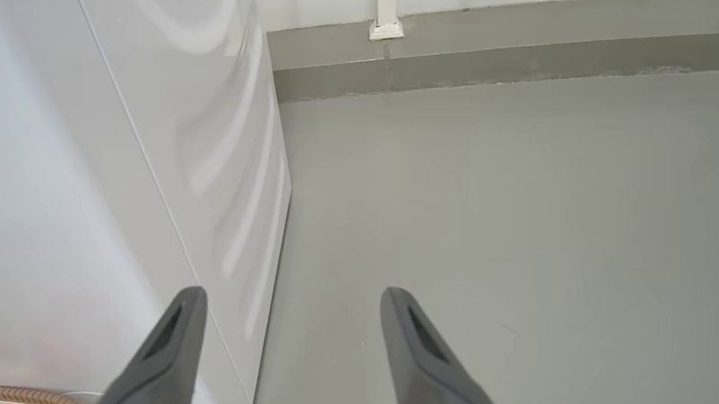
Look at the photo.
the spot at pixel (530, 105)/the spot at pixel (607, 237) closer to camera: the spot at pixel (607, 237)
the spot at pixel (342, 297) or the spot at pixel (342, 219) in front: the spot at pixel (342, 297)
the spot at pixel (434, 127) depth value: 32.2 in
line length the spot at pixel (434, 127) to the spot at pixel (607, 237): 13.0 in
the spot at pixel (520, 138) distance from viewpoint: 30.6 in
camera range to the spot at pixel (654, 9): 39.0 in
